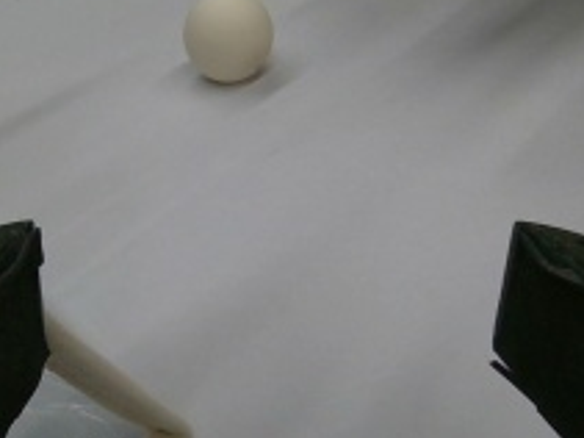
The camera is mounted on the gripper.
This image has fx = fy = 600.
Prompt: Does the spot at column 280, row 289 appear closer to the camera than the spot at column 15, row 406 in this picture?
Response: no

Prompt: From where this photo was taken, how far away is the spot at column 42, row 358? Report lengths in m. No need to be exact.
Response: 0.09 meters

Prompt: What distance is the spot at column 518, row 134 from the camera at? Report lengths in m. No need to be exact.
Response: 0.24 meters

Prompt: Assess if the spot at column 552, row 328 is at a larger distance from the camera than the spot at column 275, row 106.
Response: no

